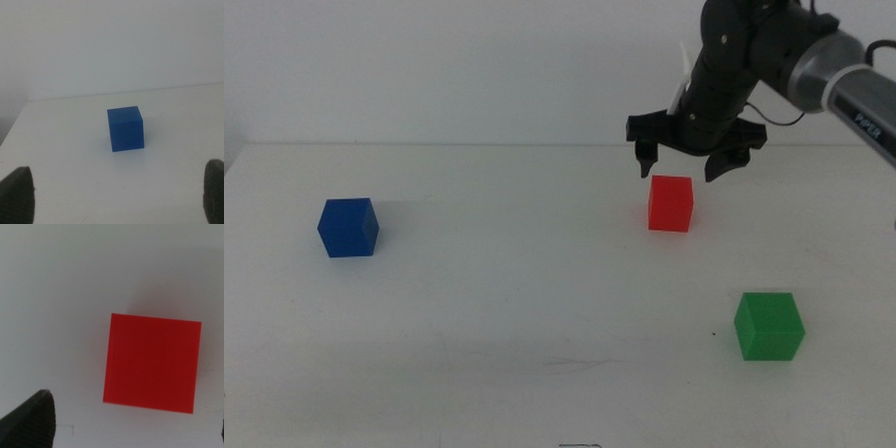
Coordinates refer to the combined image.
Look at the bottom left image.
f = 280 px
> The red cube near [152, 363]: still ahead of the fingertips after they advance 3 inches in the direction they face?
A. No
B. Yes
A
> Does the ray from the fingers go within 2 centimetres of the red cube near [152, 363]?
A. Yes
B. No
A
